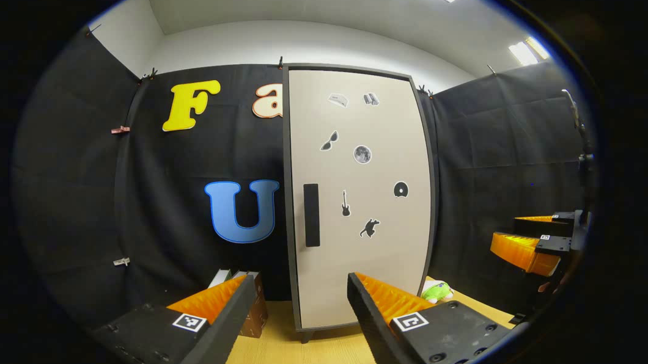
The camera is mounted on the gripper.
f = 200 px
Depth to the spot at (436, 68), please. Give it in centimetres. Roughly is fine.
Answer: 120
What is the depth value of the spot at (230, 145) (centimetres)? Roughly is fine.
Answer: 79
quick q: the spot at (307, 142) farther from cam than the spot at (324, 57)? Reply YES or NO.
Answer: NO.
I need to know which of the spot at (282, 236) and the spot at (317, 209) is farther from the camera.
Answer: spot at (282, 236)
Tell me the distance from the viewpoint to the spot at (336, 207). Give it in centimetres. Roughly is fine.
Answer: 44
